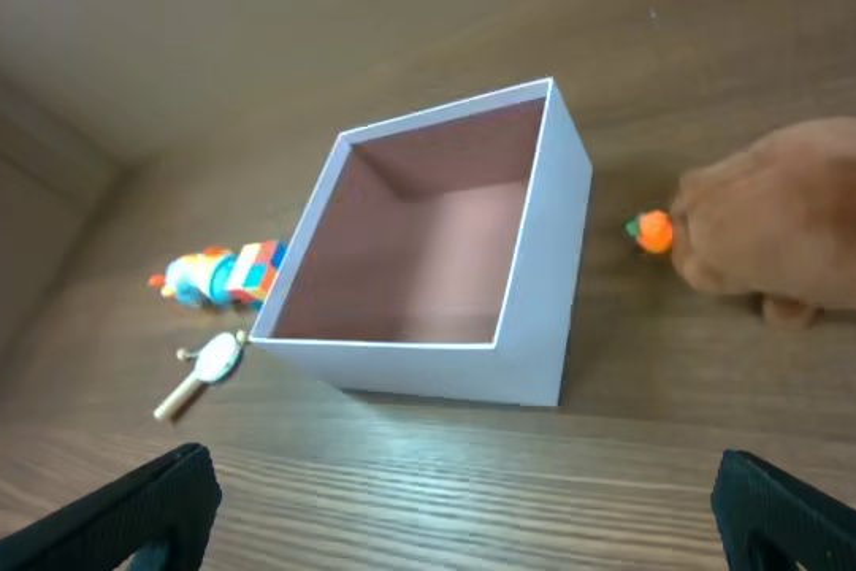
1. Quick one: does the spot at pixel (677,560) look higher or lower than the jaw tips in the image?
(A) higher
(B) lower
B
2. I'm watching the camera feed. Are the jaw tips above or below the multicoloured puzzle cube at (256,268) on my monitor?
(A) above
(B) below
B
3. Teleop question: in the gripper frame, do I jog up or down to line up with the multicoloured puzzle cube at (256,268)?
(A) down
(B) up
A
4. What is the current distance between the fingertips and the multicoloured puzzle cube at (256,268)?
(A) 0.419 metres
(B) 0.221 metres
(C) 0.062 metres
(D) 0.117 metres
A
